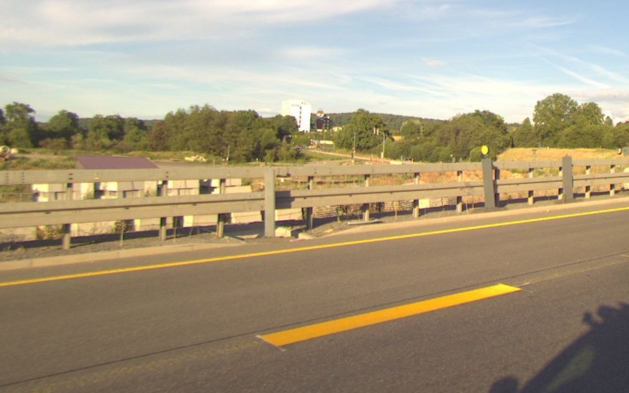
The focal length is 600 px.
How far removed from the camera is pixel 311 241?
9.64m

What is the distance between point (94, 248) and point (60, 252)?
48 cm

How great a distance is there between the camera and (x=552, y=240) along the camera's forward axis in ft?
29.9

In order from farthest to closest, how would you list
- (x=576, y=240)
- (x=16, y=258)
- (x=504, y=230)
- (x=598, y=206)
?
(x=598, y=206), (x=504, y=230), (x=576, y=240), (x=16, y=258)

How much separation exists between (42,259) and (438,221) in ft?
22.4

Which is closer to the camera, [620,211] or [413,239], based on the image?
[413,239]

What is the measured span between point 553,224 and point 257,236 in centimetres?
561

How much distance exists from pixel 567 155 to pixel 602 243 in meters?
6.57

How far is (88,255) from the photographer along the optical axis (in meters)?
8.56

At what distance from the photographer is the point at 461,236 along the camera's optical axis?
32.5 ft

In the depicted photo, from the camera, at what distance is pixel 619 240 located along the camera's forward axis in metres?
9.03

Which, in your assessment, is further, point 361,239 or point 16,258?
point 361,239

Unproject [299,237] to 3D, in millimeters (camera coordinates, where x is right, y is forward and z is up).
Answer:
(-214, 10753, -681)

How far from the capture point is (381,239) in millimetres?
9818

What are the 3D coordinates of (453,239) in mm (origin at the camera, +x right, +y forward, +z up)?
(2249, 9486, -681)

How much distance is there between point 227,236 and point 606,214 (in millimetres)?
8056

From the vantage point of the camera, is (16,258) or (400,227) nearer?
(16,258)

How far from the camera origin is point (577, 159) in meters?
15.5

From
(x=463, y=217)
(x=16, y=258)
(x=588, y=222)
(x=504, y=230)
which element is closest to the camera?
(x=16, y=258)

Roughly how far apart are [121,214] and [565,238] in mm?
6789

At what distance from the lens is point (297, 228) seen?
1115 centimetres

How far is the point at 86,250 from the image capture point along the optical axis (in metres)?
9.02

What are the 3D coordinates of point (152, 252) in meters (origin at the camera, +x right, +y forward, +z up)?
(-2.20, 8.96, -0.73)
